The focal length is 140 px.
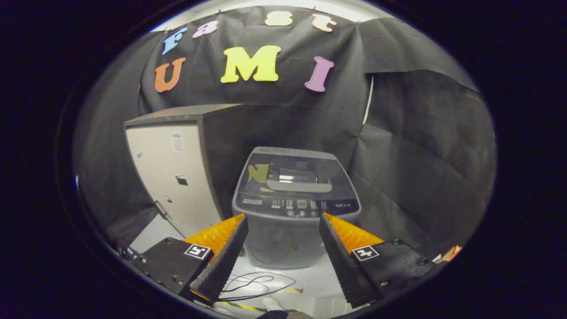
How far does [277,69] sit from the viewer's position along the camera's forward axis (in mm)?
682

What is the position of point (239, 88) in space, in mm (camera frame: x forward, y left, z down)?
(722, 291, -500)

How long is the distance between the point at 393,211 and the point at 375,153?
0.398 m

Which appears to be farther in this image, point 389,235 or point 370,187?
point 370,187

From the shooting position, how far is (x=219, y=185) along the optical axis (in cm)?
39.7

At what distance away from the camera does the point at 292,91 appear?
2.535 ft

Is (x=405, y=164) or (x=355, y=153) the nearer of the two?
(x=405, y=164)

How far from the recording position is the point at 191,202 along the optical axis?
370 mm

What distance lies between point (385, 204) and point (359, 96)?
782 mm

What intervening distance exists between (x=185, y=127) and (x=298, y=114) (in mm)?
706

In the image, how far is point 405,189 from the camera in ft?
1.632

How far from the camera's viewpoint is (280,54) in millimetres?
624

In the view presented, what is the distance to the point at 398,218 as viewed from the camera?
500 mm

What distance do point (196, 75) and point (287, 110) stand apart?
701mm

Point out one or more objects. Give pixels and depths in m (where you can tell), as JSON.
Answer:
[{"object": "thin black cable", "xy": [256, 281]}, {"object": "pale door", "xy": [175, 177], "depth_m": 0.321}, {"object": "grey top-loading washing machine", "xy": [296, 208]}]

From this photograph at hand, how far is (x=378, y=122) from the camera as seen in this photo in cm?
68.2

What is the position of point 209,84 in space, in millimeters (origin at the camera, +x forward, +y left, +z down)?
(669, 494, -550)

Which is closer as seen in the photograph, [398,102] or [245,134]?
[398,102]
